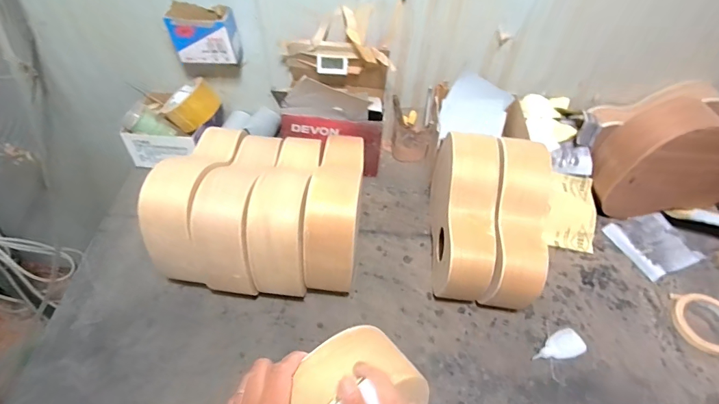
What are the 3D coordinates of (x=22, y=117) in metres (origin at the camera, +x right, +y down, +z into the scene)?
(-0.662, -0.166, 0.794)

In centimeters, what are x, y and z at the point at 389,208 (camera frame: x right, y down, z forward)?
(6.0, 1.3, 79.6)

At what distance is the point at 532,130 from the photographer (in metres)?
0.783

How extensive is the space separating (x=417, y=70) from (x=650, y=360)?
2.081 feet

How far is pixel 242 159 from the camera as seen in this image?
66.6cm

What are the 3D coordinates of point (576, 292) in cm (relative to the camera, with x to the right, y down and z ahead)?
(37.6, 15.7, 69.9)

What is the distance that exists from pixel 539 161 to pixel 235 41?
56.2cm

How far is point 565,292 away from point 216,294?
0.599m

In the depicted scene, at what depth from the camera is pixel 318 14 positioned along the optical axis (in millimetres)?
714

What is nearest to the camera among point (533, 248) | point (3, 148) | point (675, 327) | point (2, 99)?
point (533, 248)

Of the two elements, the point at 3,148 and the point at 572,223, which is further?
the point at 3,148

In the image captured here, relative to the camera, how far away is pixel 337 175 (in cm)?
62.9

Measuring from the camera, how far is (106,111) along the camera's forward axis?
3.097 feet

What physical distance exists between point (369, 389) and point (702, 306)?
682 mm

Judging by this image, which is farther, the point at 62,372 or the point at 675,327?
the point at 675,327

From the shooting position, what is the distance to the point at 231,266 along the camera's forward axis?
580 millimetres

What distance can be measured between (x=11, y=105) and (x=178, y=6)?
0.378m

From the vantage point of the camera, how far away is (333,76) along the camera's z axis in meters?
0.782

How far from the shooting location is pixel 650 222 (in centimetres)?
79.2

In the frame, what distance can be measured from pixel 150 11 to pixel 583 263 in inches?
36.36

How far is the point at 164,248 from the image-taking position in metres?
0.567

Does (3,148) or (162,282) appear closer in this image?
(162,282)

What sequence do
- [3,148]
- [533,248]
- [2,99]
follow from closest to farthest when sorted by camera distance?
[533,248]
[2,99]
[3,148]
